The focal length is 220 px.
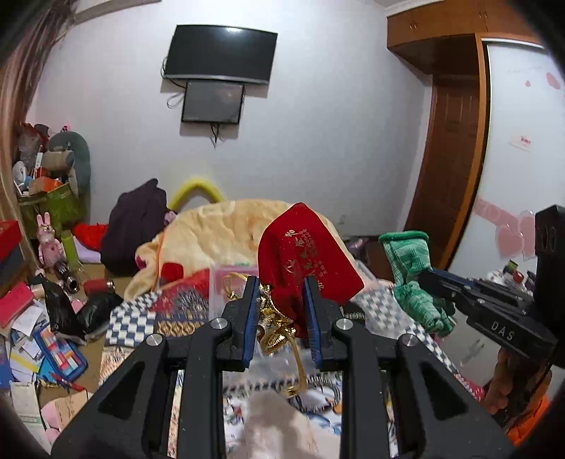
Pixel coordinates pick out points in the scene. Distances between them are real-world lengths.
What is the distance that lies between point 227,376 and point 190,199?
1471 mm

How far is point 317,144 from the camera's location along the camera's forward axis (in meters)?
1.621

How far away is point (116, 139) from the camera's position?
1.112 meters

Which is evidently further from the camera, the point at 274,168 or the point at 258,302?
the point at 274,168

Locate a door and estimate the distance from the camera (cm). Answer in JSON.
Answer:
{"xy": [448, 170], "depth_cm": 161.0}

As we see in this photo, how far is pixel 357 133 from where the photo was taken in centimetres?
168.1

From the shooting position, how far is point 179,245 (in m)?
0.674

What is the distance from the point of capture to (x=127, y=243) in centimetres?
63.8

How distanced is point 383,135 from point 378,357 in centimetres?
214.2

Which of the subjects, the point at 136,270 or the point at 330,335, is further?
the point at 136,270

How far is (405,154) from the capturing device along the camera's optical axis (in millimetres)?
1940

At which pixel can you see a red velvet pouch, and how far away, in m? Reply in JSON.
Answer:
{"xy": [304, 258], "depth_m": 0.131}

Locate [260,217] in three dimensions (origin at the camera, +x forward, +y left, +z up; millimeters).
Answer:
(850, 86, 41)

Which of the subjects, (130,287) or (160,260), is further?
(160,260)

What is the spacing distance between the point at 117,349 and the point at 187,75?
1.495 metres

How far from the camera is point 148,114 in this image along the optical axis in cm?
113.3

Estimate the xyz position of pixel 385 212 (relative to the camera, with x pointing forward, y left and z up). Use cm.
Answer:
(217.6, -111.0, 17.2)

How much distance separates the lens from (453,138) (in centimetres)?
149.7

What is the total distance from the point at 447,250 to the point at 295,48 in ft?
5.932
